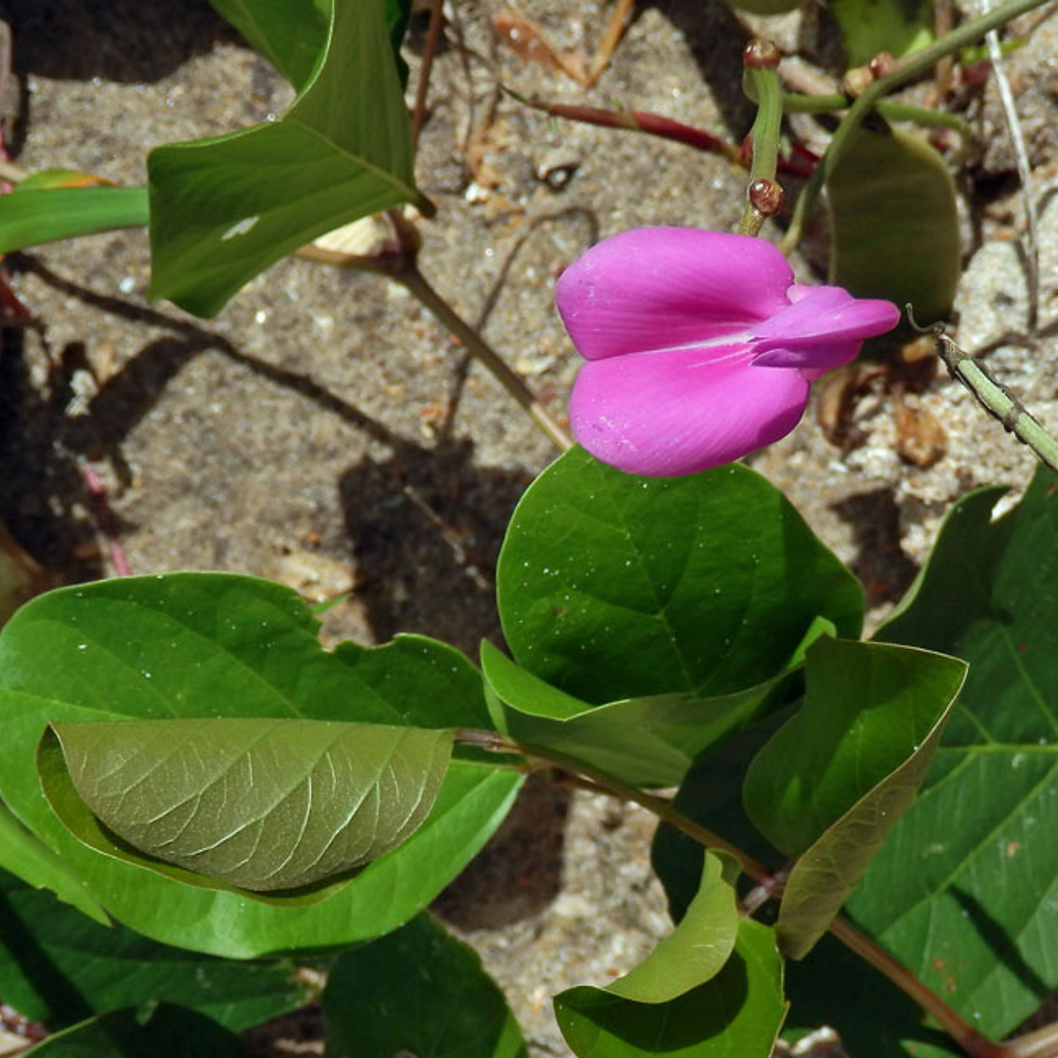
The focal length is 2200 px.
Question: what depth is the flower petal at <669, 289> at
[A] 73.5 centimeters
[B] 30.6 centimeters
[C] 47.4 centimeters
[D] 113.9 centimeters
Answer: [B]

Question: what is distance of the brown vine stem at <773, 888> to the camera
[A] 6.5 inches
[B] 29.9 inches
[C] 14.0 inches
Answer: [C]

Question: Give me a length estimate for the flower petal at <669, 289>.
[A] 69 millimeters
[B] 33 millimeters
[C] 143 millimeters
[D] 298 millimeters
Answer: [B]

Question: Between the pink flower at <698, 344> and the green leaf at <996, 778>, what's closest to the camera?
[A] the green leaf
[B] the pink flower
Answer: [B]

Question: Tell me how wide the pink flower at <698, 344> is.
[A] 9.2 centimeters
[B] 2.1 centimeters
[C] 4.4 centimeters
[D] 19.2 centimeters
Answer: [C]

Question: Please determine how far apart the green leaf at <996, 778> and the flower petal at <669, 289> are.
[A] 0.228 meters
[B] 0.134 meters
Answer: [B]

